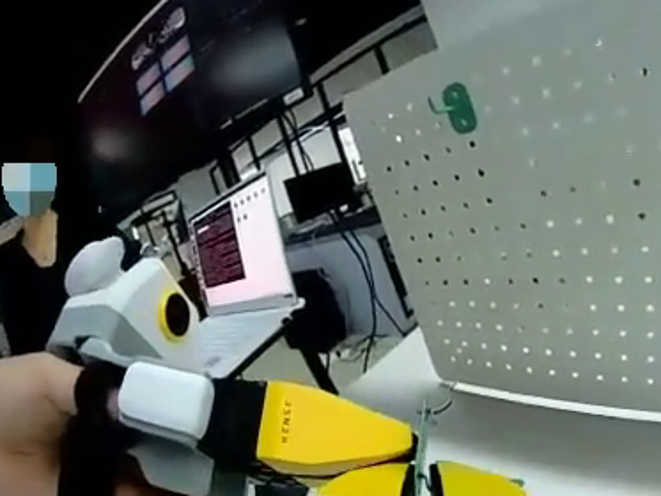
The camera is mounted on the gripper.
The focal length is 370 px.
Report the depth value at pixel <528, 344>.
32.0 centimetres.
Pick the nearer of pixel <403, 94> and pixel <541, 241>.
Pixel <541, 241>.
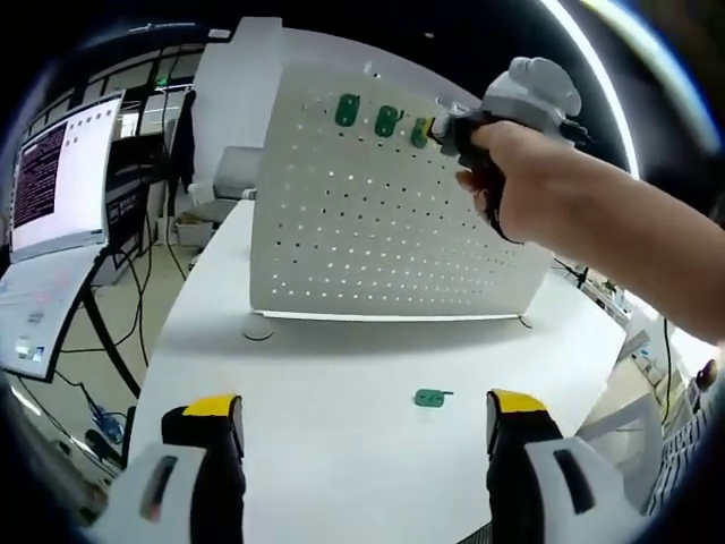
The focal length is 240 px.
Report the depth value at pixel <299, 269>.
33.6 centimetres.
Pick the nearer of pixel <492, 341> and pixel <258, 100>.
Pixel <492, 341>.
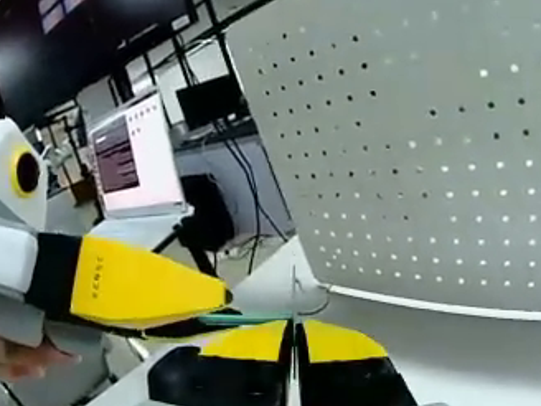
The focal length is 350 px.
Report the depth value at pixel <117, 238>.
68.0 centimetres.
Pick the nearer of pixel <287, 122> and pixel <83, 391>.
Pixel <287, 122>.
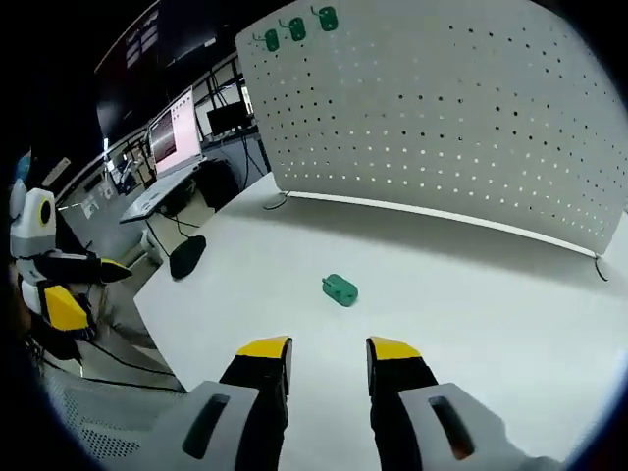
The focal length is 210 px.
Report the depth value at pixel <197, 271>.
30.4 centimetres.
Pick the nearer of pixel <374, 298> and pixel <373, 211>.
Pixel <374, 298>.
